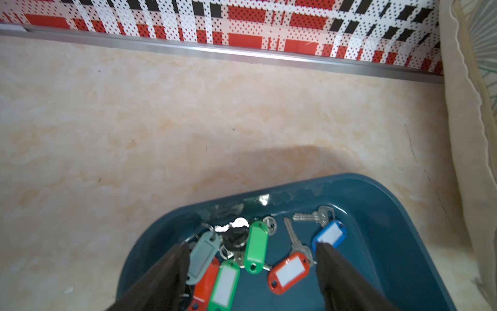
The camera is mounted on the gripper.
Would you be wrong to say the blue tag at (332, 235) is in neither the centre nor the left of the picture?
no
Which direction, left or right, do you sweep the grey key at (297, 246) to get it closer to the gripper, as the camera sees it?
left
